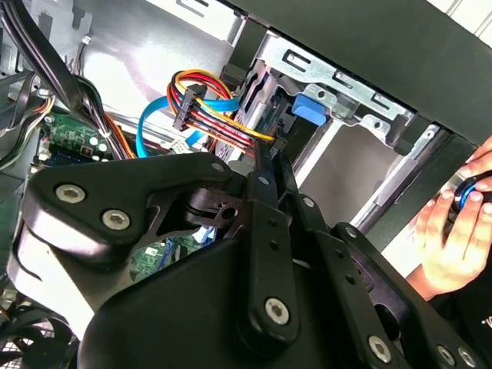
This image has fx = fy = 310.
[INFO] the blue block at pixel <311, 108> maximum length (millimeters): 18
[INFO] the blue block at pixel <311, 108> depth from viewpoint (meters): 0.145
